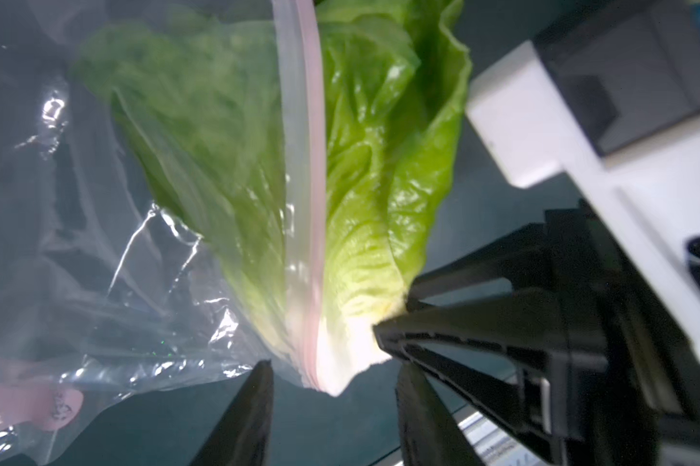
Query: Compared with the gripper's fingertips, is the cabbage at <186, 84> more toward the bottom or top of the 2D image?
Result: top
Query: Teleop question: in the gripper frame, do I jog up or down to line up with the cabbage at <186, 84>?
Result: up
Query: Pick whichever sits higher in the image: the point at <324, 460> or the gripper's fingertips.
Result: the gripper's fingertips
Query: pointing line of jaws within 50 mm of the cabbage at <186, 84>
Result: no
